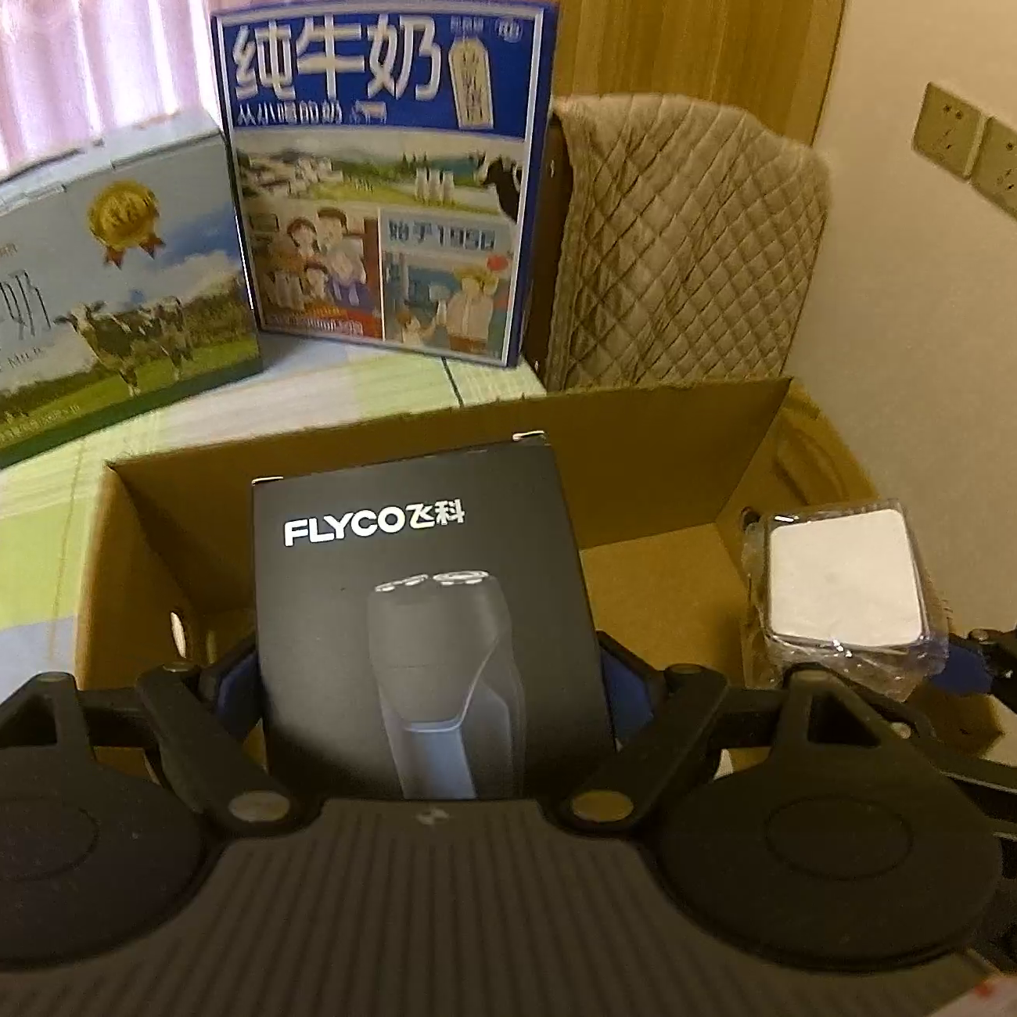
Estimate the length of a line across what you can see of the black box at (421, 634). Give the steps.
Real size: about 7.5 cm
Opposite edges: (260, 661), (588, 607)
Apparent size = sqrt((588 - 260)^2 + (661 - 607)^2) = 332 px
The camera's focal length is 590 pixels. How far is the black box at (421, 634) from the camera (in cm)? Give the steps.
Depth = focal length * real size / apparent size = 590 * 7.5 / 332 = 13.3 cm
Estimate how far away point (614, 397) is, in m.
0.249
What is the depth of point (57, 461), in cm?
38.8
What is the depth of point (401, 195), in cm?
36.1
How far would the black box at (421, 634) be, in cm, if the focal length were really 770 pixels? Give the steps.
Depth = focal length * real size / apparent size = 770 * 7.5 / 332 = 17.4 cm
